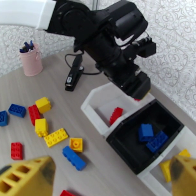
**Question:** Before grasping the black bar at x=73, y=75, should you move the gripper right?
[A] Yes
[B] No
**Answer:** B

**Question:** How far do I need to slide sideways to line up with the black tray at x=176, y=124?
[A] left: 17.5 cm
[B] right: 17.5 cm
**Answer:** B

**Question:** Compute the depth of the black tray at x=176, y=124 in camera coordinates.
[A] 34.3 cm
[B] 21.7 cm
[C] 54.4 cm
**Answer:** A

